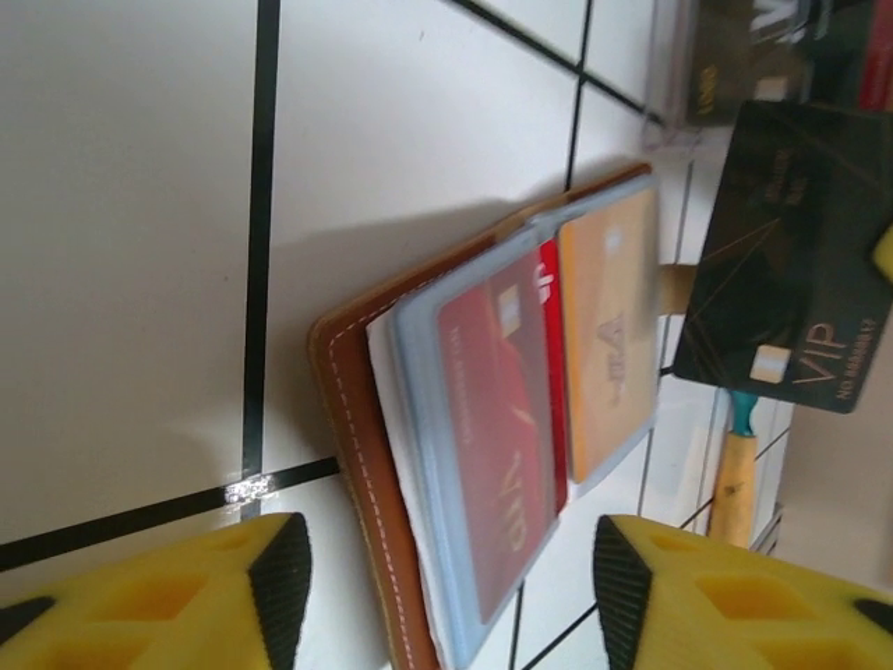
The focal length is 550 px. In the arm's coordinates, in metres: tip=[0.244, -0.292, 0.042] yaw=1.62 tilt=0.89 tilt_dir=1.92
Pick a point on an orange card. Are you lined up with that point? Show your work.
Orange card: pixel (614, 335)
Going straight down, the gripper lands at: (382, 505)
Gap right in the picture ≈ 0.103 m
Gap up in the picture ≈ 0.015 m
Picture right, in the arm's axes = (cos(yaw), sin(yaw)) = (cos(1.62), sin(1.62)) = (-0.049, 0.999)
Picture up, in the arm's axes = (-sin(yaw), cos(yaw)) = (-0.999, -0.049)
Move = gap right × picture right + gap up × picture up = 0.103 × (-0.049, 0.999) + 0.015 × (-0.999, -0.049) = (-0.020, 0.102) m
Target = tip + move = (0.244, -0.292) + (-0.020, 0.102) = (0.224, -0.190) m
Length of the move = √((-0.020)² + 0.102²) = 0.104 m
Lined up (within 0.02 m)? 0.104 ≥ 0.02, so no
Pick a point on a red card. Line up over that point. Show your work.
Red card: pixel (496, 418)
Going straight down, the gripper lands at: (382, 505)
Gap right in the picture ≈ 0.036 m
Gap up in the picture ≈ 0.006 m
Picture right, in the arm's axes = (cos(yaw), sin(yaw)) = (cos(1.62), sin(1.62)) = (-0.049, 0.999)
Picture up, in the arm's axes = (-sin(yaw), cos(yaw)) = (-0.999, -0.049)
Move = gap right × picture right + gap up × picture up = 0.036 × (-0.049, 0.999) + 0.006 × (-0.999, -0.049) = (-0.008, 0.036) m
Target = tip + move = (0.244, -0.292) + (-0.008, 0.036) = (0.236, -0.256) m
Length of the move = √((-0.008)² + 0.036²) = 0.037 m
Lined up to begin with (within 0.02 m)? 0.037 ≥ 0.02, so no
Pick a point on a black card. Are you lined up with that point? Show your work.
Black card: pixel (796, 267)
Going straight down, the gripper lands at: (382, 505)
Gap right in the picture ≈ 0.129 m
Gap up in the picture ≈ 0.038 m
Picture right, in the arm's axes = (cos(yaw), sin(yaw)) = (cos(1.62), sin(1.62)) = (-0.049, 0.999)
Picture up, in the arm's axes = (-sin(yaw), cos(yaw)) = (-0.999, -0.049)
Move = gap right × picture right + gap up × picture up = 0.129 × (-0.049, 0.999) + 0.038 × (-0.999, -0.049) = (-0.044, 0.127) m
Target = tip + move = (0.244, -0.292) + (-0.044, 0.127) = (0.200, -0.165) m
Length of the move = √((-0.044)² + 0.127²) = 0.134 m
Lined up (within 0.02 m)? 0.134 ≥ 0.02, so no
